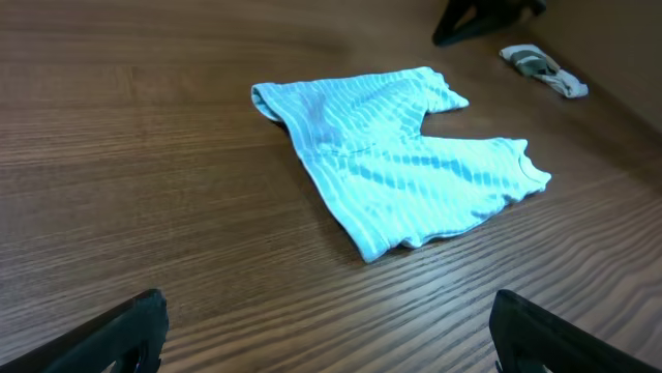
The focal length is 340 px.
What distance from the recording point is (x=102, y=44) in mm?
282

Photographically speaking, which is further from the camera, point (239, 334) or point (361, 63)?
point (361, 63)

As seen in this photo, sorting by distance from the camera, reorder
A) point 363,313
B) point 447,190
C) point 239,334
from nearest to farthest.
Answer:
point 239,334 < point 363,313 < point 447,190

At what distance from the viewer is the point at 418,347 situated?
8.32 inches

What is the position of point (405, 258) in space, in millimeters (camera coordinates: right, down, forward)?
(56, 53, 252)

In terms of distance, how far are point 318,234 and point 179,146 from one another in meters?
0.120

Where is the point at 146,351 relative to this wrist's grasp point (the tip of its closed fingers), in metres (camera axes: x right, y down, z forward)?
(-0.047, 0.008, -0.010)

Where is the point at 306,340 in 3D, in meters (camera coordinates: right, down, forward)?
(-0.014, 0.087, 0.191)

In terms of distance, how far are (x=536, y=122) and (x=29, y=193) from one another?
58.1cm

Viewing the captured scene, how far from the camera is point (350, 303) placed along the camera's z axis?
0.214 metres

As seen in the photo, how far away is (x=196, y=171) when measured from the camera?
236 millimetres

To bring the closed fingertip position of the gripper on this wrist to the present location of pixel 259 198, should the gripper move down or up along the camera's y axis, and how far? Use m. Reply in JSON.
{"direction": "up", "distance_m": 0.026}

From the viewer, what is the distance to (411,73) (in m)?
0.430

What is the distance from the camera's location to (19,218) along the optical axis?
0.178 meters

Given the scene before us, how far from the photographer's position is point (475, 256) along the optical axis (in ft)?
0.918

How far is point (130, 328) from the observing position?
79 mm

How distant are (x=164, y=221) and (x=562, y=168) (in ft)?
1.544

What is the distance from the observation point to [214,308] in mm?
184

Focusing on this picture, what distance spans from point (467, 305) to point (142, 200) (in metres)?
0.234

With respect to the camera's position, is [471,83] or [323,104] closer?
[323,104]

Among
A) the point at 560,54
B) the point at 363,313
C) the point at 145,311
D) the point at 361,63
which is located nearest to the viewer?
the point at 145,311

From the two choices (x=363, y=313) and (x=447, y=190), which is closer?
(x=363, y=313)

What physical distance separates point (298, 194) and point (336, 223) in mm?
36

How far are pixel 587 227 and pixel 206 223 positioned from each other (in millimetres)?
397

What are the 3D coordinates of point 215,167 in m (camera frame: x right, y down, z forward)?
(-0.084, -0.015, 0.243)

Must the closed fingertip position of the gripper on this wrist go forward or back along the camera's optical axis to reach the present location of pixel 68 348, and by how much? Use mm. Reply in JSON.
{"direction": "back", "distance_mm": 33}

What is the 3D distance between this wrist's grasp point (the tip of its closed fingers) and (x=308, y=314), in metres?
0.114
